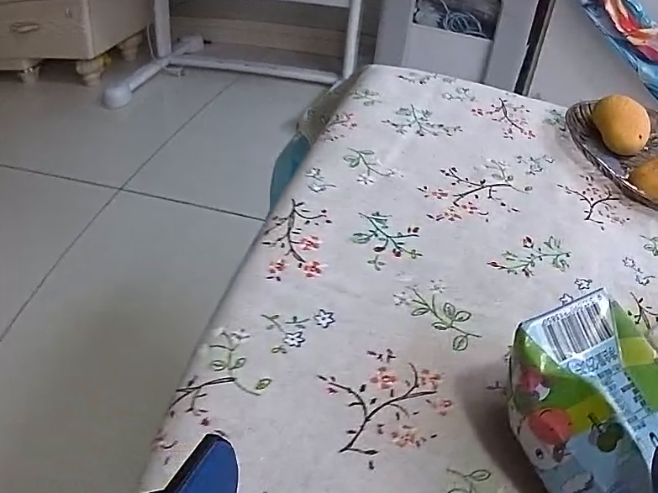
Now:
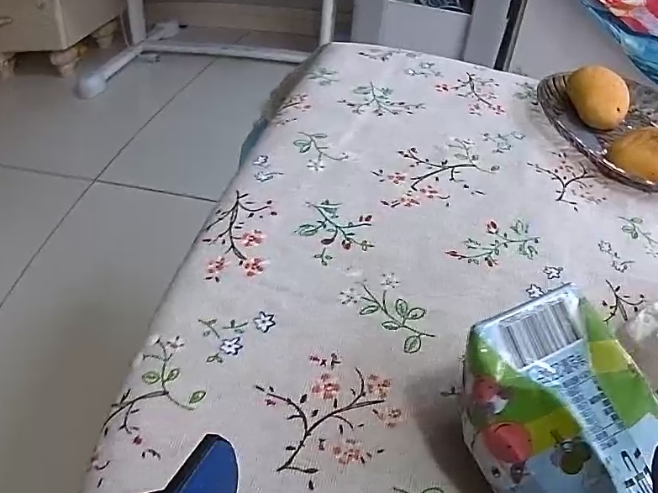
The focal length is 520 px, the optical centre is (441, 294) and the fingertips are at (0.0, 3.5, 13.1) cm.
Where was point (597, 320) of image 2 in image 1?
[626, 321]
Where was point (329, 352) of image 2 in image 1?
[384, 347]
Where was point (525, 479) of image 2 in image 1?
[566, 458]
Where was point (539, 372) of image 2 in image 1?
[577, 364]
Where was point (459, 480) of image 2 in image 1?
[505, 464]
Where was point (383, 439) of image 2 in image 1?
[436, 426]
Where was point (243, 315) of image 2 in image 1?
[304, 312]
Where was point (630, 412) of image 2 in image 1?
[657, 399]
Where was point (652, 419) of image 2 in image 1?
out of view
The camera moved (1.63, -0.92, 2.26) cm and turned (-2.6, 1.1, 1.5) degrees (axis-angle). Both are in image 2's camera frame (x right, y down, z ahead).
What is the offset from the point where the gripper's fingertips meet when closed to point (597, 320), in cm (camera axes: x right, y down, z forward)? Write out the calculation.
Match in image 1: (626, 321)
Lens distortion: small
Corrected for the turn = (626, 321) rotated by (2.6, -1.1, -1.5) degrees = (615, 293)
Parallax in y = 293 - 320 = -27 px
Pixels from centre = 293 - 294 = -1 px
Depth = (focal length * move down - pixels from centre * move ahead) / parallax = (520 * (-0.92) - (-1) * 2.26) / (-27) = (-478.4 - (-2.26)) / (-27) = -476.14 / (-27) = 17.6 cm
Right of the camera = (x - centre x) * depth / focal length = (597 - 441) * 17.6 / 520 = 5.3 cm
Down from the camera = (y - centre y) * depth / focal length = (320 - 294) * 17.6 / 520 = 0.9 cm
Offset = (right, down, depth) - fingertips = (5.3, 0.9, 17.6) - (0.0, 3.5, 13.1) = (5.3, -2.6, 4.5) cm
Would closing now pinch that exact spot? no
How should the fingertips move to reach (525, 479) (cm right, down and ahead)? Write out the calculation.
Match in image 1: (566, 458)
Lens distortion: small
Corrected for the turn = (566, 458) rotated by (2.6, -1.1, -1.5) degrees = (558, 429)
Parallax in y = 429 - 479 = -50 px
Pixels from centre = 429 - 294 = 135 px
Depth = (focal length * move down - pixels from centre * move ahead) / parallax = (520 * (-0.92) - 135 * 2.26) / (-50) = (-478.4 - 305.1) / (-50) = -783.5 / (-50) = 15.7 cm
Right of the camera: about 2.7 cm
Down from the camera: about 5.9 cm
Offset = (right, down, depth) - fingertips = (2.7, 5.9, 15.7) - (0.0, 3.5, 13.1) = (2.7, 2.4, 2.6) cm
Would closing now pinch that exact spot? no
